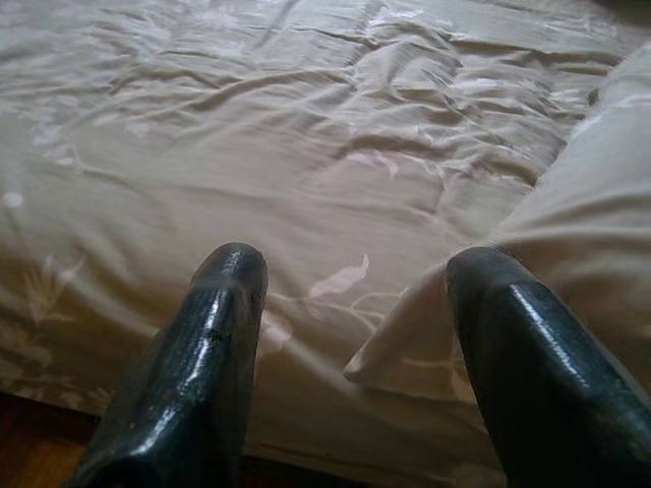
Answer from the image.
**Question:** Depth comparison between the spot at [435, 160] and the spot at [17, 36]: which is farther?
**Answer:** The spot at [17, 36].

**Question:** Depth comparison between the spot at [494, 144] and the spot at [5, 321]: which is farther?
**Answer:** The spot at [494, 144].

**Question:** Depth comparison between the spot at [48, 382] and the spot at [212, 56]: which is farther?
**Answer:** The spot at [212, 56].

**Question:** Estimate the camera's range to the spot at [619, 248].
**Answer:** Around 25.4cm.

